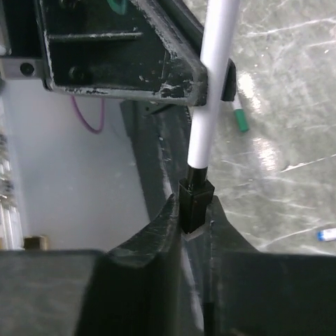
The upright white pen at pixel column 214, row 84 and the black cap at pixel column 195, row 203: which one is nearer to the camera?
upright white pen
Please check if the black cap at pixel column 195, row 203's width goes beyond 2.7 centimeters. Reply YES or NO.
NO
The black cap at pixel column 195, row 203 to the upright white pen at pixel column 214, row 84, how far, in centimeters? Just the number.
5.3
